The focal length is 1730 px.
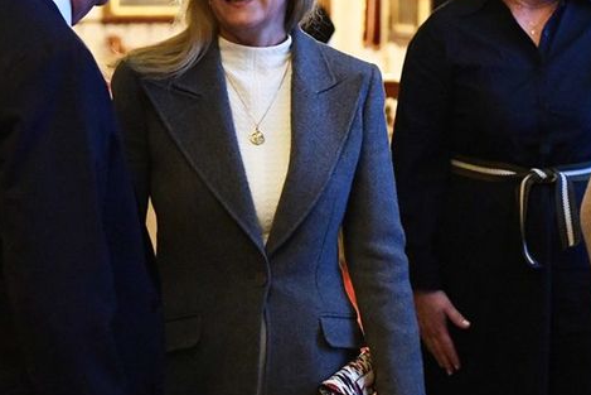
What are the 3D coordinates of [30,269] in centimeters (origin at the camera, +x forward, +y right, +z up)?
(220, -34, -9)

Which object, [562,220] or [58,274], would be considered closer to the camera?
[58,274]

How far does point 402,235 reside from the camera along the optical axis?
3.07 meters

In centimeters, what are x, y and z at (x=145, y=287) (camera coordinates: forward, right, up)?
(241, -21, -12)

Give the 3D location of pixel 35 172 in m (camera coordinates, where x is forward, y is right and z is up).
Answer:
(2.21, -0.33, 0.03)

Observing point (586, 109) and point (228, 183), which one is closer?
point (228, 183)

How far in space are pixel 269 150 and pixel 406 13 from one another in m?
9.89

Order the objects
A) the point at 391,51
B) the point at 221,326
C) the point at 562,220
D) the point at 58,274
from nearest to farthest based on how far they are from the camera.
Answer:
the point at 58,274, the point at 221,326, the point at 562,220, the point at 391,51

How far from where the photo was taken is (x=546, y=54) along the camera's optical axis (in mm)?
3609

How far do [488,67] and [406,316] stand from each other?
77 cm

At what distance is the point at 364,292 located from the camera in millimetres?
3043

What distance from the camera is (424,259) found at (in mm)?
3655

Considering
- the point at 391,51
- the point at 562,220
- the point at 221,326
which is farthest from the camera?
the point at 391,51

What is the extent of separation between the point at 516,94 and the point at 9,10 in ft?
5.00

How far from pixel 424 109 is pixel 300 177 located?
77cm

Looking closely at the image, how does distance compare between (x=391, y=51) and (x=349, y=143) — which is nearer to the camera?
(x=349, y=143)

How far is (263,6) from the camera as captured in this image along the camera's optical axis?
9.97 feet

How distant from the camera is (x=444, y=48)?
366cm

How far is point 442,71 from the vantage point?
12.0 feet

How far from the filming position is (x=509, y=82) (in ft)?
11.7

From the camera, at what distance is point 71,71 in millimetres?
2250

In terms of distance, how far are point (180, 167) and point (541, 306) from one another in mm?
954

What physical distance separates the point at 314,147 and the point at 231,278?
27cm
